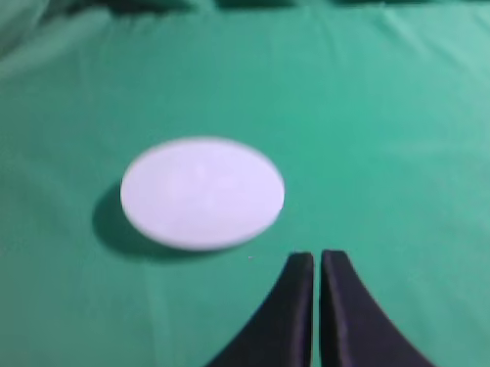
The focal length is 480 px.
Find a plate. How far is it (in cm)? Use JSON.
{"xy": [203, 193], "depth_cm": 35.9}
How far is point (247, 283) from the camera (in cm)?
30.3
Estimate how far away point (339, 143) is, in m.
0.429
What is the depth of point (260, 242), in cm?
33.2
